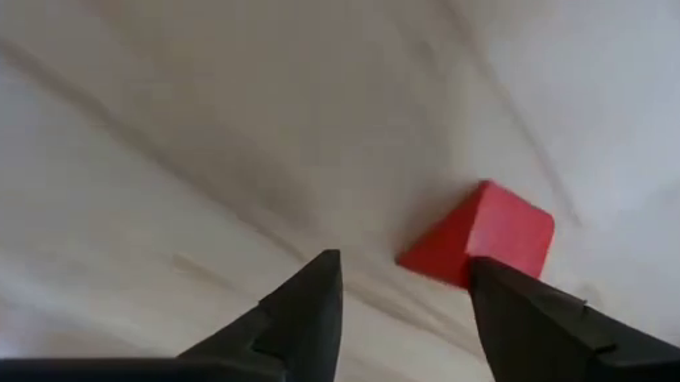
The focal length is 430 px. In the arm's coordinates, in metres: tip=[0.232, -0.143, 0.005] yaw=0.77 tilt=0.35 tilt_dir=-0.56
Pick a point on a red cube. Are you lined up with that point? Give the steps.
Red cube: pixel (486, 237)
Where the gripper would land: (403, 231)
Gap right in the picture ≈ 0.020 m
Gap up in the picture ≈ 0.006 m
Picture right, in the arm's axes = (cos(yaw), sin(yaw)) = (cos(0.77), sin(0.77)) = (0.718, 0.696)
Picture up, in the arm's axes = (-sin(yaw), cos(yaw)) = (-0.696, 0.718)
Move = gap right × picture right + gap up × picture up = 0.020 × (0.718, 0.696) + 0.006 × (-0.696, 0.718) = (0.010, 0.018) m
Target = tip + move = (0.232, -0.143) + (0.010, 0.018) = (0.242, -0.125) m
Distance to move = √(0.010² + 0.018²) = 0.021 m
Lined up (within 0.02 m)? 0.021 ≥ 0.02, so no
